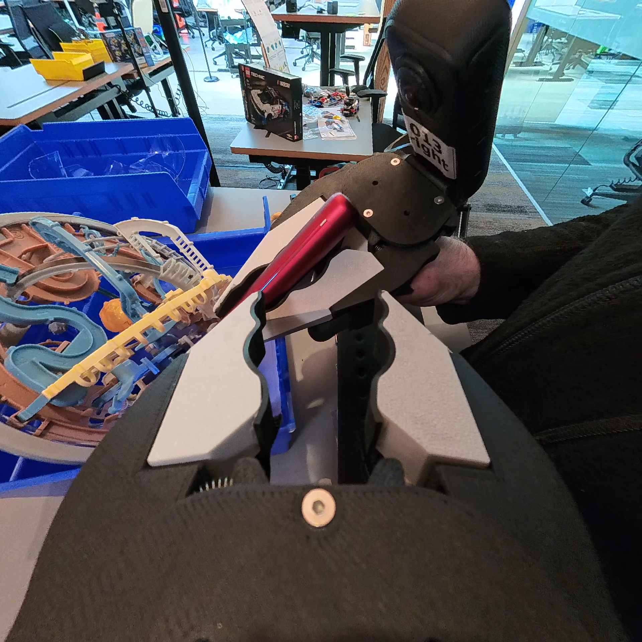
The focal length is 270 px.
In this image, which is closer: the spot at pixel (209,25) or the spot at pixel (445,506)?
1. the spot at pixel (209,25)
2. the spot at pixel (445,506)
2.
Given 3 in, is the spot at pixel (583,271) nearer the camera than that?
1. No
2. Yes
1.
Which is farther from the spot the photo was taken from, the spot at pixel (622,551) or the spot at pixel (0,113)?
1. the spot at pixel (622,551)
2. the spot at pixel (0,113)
2.
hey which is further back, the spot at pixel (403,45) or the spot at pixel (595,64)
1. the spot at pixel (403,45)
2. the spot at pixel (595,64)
2.
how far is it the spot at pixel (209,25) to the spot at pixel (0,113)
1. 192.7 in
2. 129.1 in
1.
